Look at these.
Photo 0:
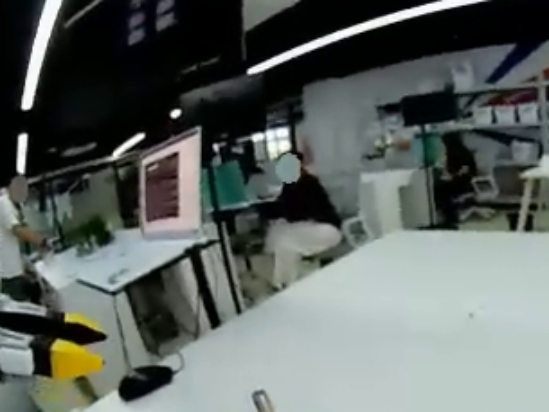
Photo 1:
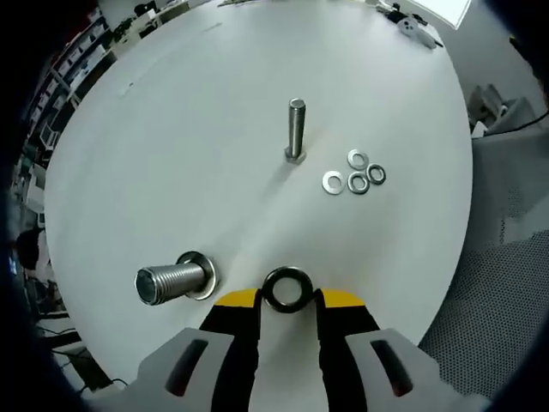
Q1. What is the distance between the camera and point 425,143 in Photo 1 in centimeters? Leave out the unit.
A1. 15

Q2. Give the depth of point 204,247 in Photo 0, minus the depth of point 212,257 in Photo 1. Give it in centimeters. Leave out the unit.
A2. 70

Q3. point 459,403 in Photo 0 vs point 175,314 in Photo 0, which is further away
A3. point 175,314 in Photo 0

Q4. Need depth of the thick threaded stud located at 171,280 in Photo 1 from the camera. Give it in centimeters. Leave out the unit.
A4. 8

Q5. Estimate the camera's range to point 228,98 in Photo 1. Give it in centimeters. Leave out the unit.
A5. 16

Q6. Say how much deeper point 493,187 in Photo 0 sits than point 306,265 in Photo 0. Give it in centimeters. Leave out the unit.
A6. 132

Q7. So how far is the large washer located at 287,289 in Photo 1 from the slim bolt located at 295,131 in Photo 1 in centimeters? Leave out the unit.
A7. 11

